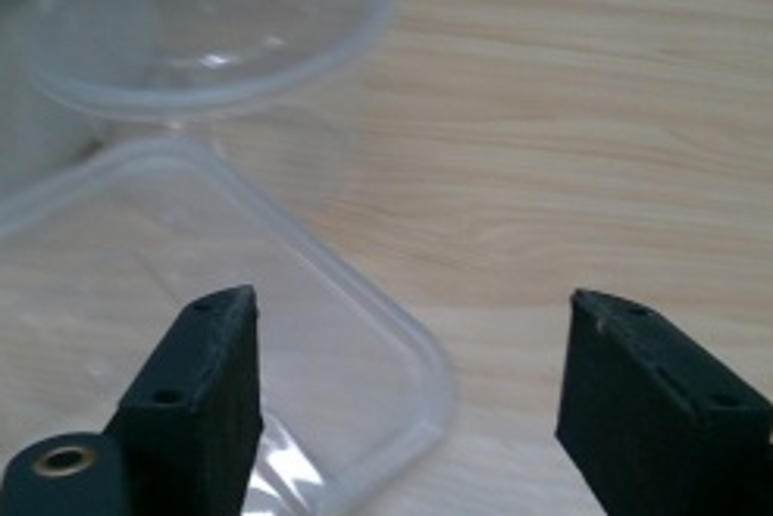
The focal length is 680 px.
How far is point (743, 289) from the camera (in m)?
0.217
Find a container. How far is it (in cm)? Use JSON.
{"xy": [201, 42], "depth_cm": 33.6}
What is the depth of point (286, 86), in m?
0.305
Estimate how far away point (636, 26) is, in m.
0.324
